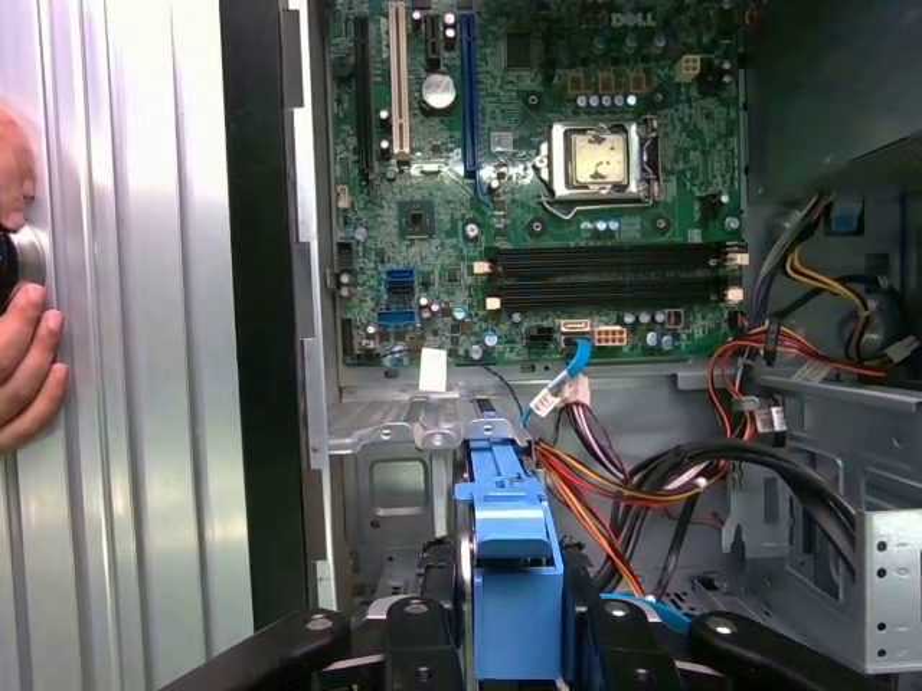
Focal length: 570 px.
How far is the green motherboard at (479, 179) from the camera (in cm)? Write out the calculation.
Physical span ≈ 24.7 cm
Edges: (336, 183), (741, 174)
Span in the image = sqrt((741 - 336)^2 + (183 - 174)^2) = 405 px
Depth = focal length * physical span / span in the image = 570 * 24.7 / 405 = 34.8 cm
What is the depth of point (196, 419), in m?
0.363
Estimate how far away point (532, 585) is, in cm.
13.1
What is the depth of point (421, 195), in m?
0.343
